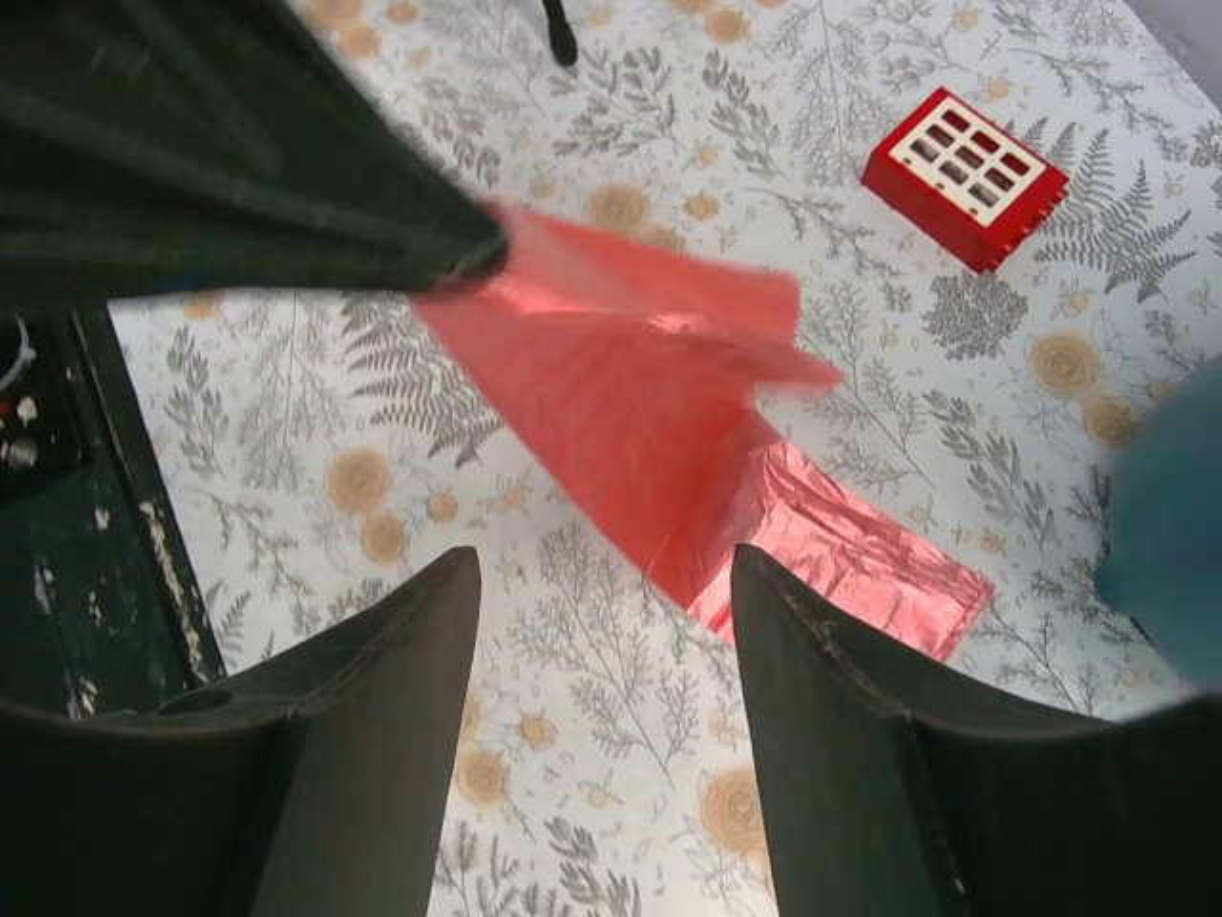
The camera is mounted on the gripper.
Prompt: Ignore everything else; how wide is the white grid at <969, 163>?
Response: about 7.1 cm

